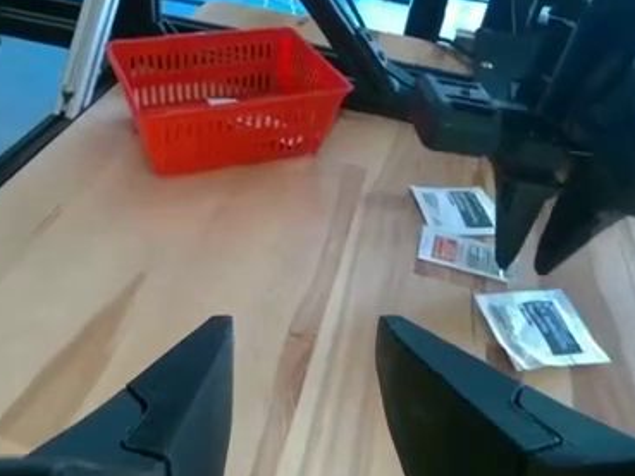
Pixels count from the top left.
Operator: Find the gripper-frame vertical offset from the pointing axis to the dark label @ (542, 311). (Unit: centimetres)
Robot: 9.6 cm down
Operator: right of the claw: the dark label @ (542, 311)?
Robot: yes
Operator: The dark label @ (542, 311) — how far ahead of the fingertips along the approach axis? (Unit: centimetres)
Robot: 19.3 cm
